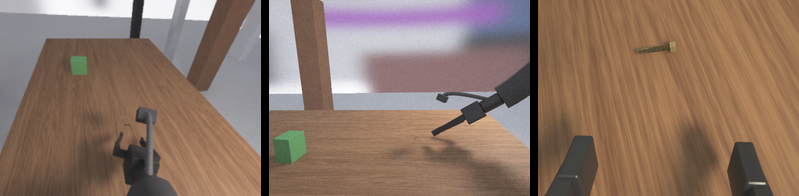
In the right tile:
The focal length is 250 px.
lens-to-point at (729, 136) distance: 13.4 cm
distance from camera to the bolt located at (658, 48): 15.6 cm
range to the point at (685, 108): 14.4 cm
